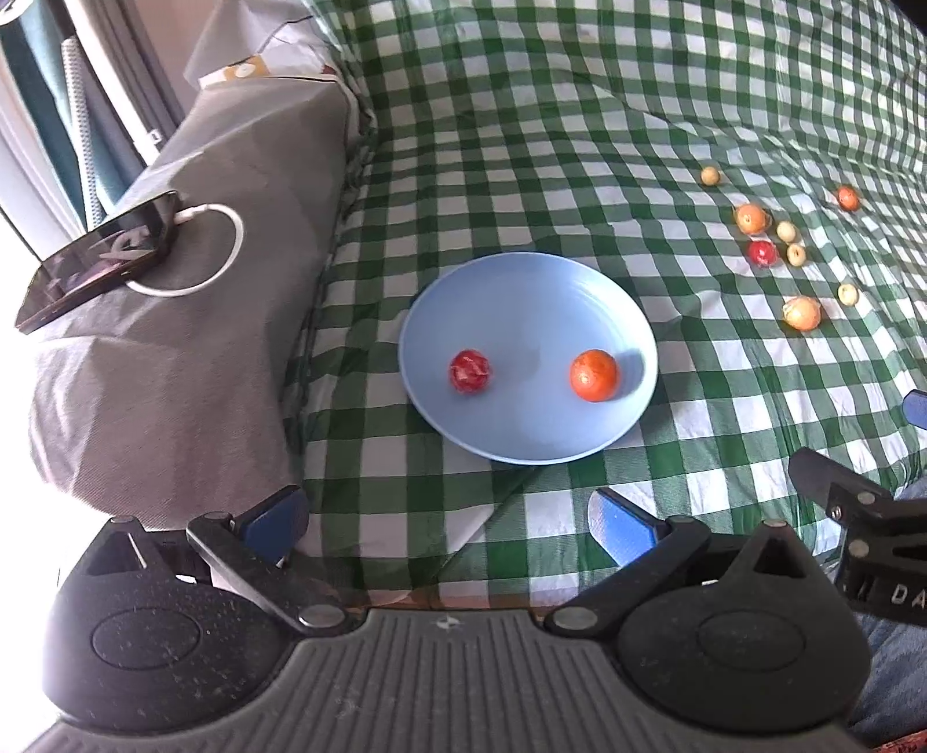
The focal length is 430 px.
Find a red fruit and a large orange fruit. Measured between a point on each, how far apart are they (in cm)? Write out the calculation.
Red fruit: pixel (471, 369), depth ≈ 30.7 cm
Large orange fruit: pixel (594, 372), depth ≈ 29.1 cm
Gap across the image ≈ 8.6 cm
Depth gap = 30.7 - 29.1 = 1.6 cm
Total distance = √(gap across the image² + depth gap²) = √(8.6² + 1.6²) = 8.7 cm
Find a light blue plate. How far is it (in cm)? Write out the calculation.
Pixel: (526, 309)
Edges: (398, 358), (656, 358)
Size in the image = 656 - 398 = 258 px
True size ≈ 19.5 cm
Depth = focal length × true size / size in the image = 430 × 19.5 / 258 = 32.5 cm
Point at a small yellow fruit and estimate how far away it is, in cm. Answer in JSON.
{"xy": [796, 255], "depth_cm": 35.3}
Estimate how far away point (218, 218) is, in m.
0.25
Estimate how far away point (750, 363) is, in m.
0.31
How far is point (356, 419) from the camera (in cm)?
32.2
